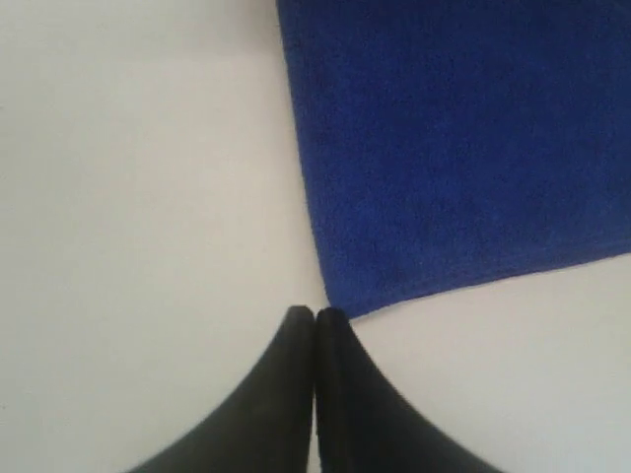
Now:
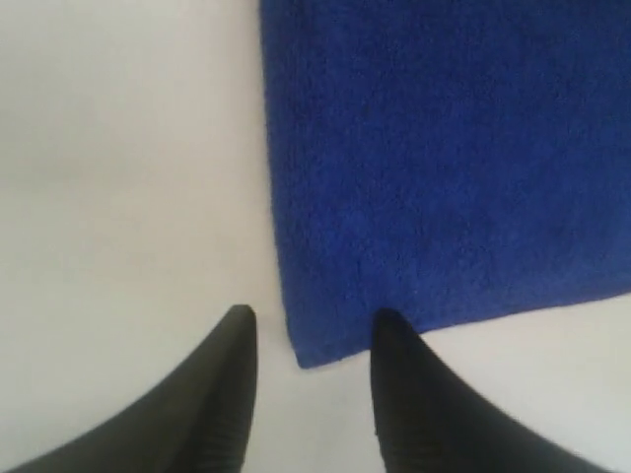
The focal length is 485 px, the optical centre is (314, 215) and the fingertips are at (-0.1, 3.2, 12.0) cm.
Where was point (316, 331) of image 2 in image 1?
[347, 294]
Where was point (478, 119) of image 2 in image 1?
[456, 131]
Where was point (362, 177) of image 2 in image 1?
[370, 181]
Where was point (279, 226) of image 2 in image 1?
[313, 219]
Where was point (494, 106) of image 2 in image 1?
[468, 121]
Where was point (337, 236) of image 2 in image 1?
[356, 225]
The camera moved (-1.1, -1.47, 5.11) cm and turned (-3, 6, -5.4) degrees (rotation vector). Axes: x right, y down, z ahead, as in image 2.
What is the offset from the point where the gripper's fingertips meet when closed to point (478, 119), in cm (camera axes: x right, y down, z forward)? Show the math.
Match in image 1: (456, 131)
Lens distortion: small
With the camera's turn undone = (456, 131) rotated by (3, -6, 5.4) degrees = (412, 118)
Parallax in x = 412 − 478 = -66 px
Pixels from centre = 412 − 314 = 98 px
Depth = (focal length × move right − pixels from centre × move ahead) ÷ parallax = (485 × (-1.1) − 98 × 5.11) ÷ (-66) = (-533.5 − 500.78) ÷ (-66) = -1034.28 ÷ (-66) = 15.7 cm
Right of the camera = (x − centre x) × depth ÷ focal length = (478 − 314) × 15.7 ÷ 485 = 5.3 cm
Down from the camera = (y − centre y) × depth ÷ focal length = (119 − 215) × 15.7 ÷ 485 = -3.1 cm
Offset = (right, down, depth) − fingertips = (5.3, -3.1, 15.7) − (-0.1, 3.2, 12.0) = (5.4, -6.3, 3.7) cm
Is that point where the fingertips would close? no
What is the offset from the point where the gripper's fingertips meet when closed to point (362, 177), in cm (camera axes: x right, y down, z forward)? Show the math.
Match in image 1: (370, 181)
Lens distortion: small
With the camera's turn undone = (370, 181) rotated by (3, -6, 5.4) degrees = (323, 159)
Parallax in x = 323 − 362 = -39 px
Pixels from centre = 323 − 314 = 9 px
Depth = (focal length × move right − pixels from centre × move ahead) ÷ parallax = (485 × (-1.1) − 9 × 5.11) ÷ (-39) = (-533.5 − 45.99) ÷ (-39) = -579.49 ÷ (-39) = 14.9 cm
Right of the camera = (x − centre x) × depth ÷ focal length = (362 − 314) × 14.9 ÷ 485 = 1.5 cm
Down from the camera = (y − centre y) × depth ÷ focal length = (177 − 215) × 14.9 ÷ 485 = -1.2 cm
Offset = (right, down, depth) − fingertips = (1.5, -1.2, 14.9) − (-0.1, 3.2, 12.0) = (1.6, -4.4, 2.9) cm
Is that point where the fingertips would close? no
